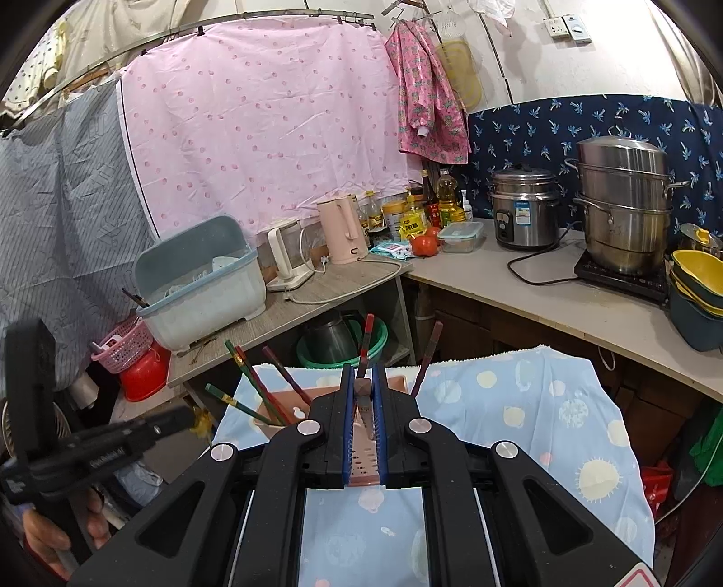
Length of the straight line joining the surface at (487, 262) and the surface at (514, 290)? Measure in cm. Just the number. 20.7
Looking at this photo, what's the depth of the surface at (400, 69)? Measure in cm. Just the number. 93.7
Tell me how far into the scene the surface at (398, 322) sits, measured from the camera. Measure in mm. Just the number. 1039
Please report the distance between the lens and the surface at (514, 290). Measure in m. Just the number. 0.641
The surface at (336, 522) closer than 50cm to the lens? yes
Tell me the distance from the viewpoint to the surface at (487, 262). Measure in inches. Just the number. 32.4
